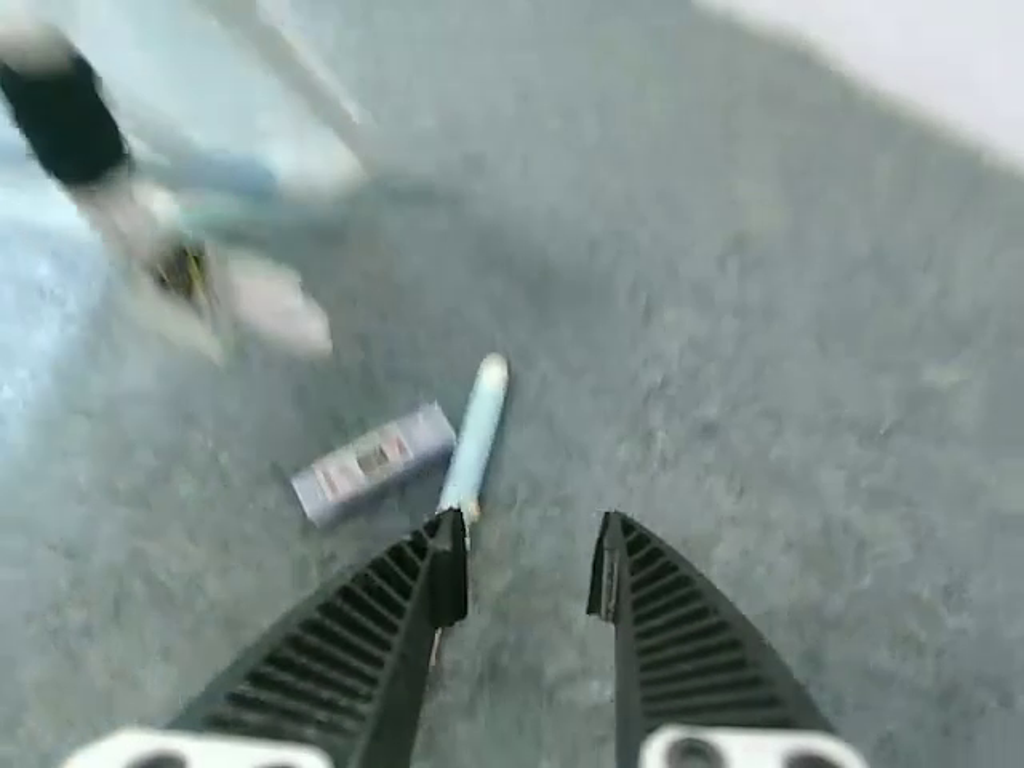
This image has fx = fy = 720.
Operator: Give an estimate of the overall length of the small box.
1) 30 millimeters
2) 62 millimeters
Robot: 2) 62 millimeters
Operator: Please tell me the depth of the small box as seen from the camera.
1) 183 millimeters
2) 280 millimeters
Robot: 2) 280 millimeters
